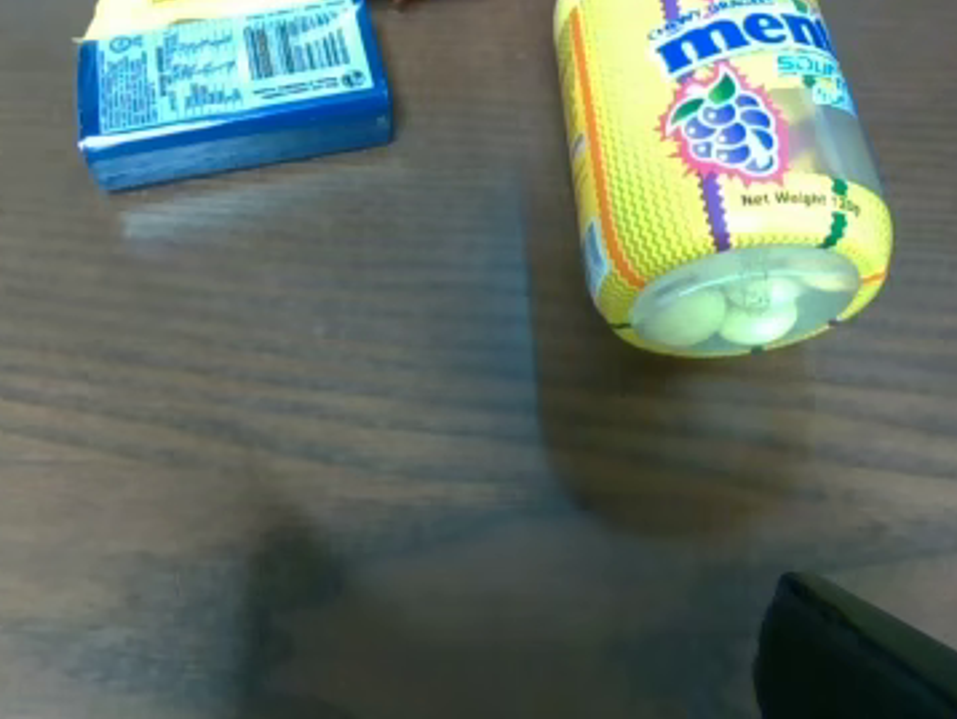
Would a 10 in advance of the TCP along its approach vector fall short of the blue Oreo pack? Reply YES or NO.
NO

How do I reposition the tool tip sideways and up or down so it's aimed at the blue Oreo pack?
1.1 in left and 1.0 in up should do it.

